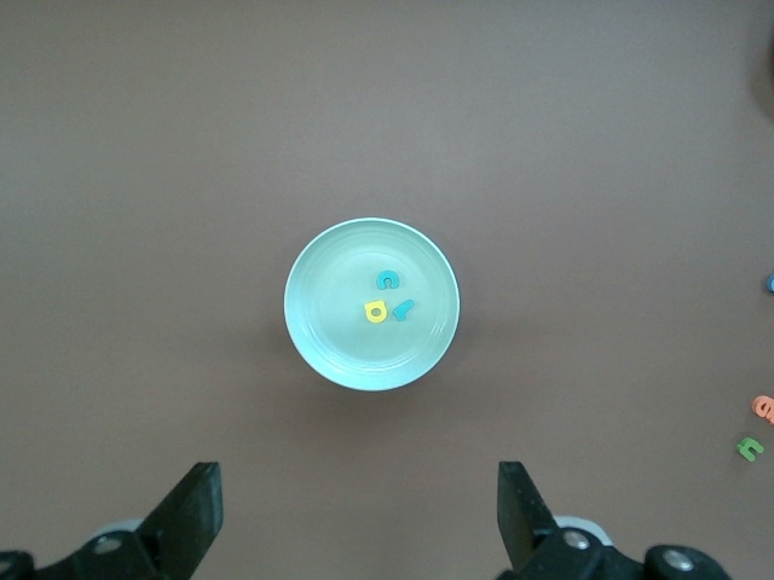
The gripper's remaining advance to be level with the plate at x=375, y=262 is 15 in.
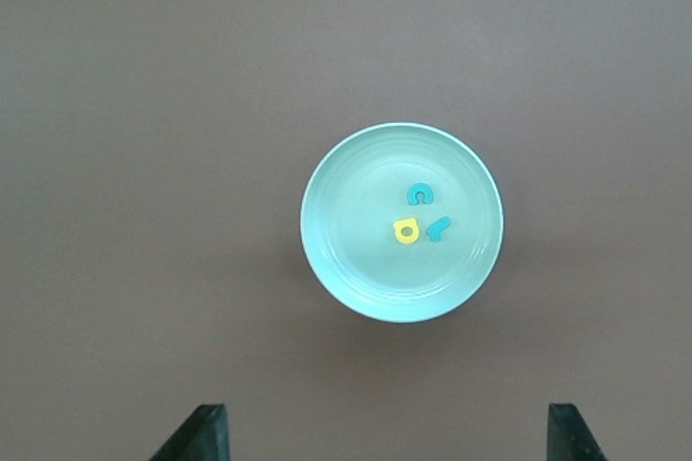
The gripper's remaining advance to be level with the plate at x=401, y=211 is 15 in.
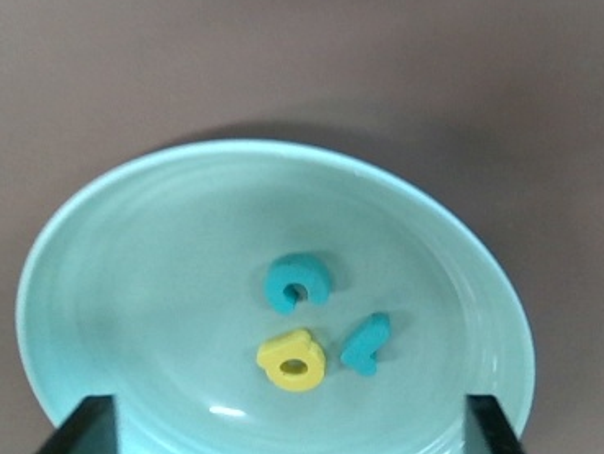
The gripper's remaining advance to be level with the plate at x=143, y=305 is 4 in.
